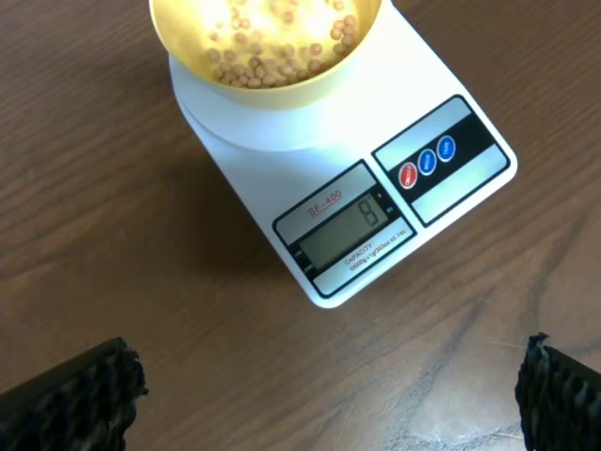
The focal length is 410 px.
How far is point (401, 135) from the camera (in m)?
0.25
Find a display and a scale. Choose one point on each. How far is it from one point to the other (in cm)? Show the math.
Display: at (361, 219), depth ~ 24.0 cm
Scale: at (358, 169), depth ~ 24.3 cm
Difference across the image ~ 3.0 cm
Depth difference = 24.3 - 24.0 = 0.3 cm
Distance = sqrt(difference across the image**2 + depth difference**2) = sqrt(3.0**2 + 0.3**2) = 3.0 cm
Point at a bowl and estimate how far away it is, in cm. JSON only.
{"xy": [174, 24], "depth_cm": 20.7}
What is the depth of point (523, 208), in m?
0.26
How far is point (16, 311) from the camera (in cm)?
25.7
